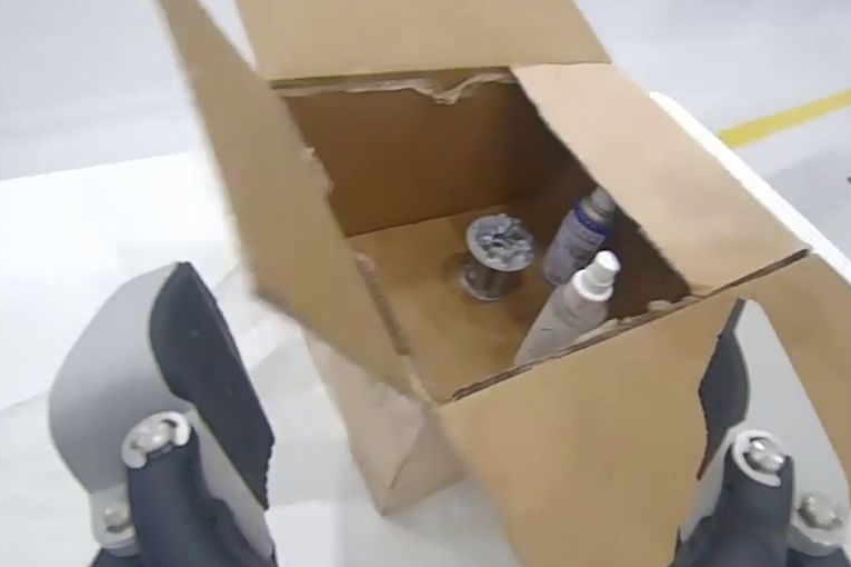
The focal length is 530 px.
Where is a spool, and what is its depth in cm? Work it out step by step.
Position in the image: (501, 245)
Endpoints: (492, 300), (504, 213)
Span in the image = √((504 − 492)² + (300 − 213)²) = 88 px
True span ≈ 7.4 cm
Depth = focal length × true span ÷ span in the image = 530 × 7.4 ÷ 88 = 44.6 cm
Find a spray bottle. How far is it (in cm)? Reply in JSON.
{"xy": [574, 310], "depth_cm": 34.4}
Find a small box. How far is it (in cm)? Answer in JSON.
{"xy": [412, 93], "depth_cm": 38.5}
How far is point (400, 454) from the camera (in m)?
0.27
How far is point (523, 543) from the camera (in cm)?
18.8
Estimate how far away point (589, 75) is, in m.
0.44
